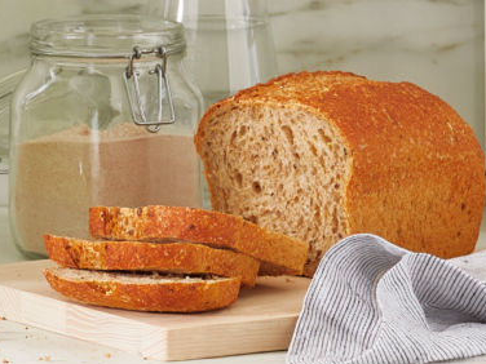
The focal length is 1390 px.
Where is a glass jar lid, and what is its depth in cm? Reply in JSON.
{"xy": [105, 36], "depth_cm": 90.4}
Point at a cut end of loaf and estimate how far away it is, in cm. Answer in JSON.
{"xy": [279, 173], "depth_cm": 91.7}
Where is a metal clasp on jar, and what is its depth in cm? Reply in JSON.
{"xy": [136, 85], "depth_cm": 90.2}
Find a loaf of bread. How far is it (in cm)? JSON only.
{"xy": [347, 163], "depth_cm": 87.2}
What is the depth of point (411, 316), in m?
0.77
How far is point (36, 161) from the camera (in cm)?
91.8
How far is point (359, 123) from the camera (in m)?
0.88
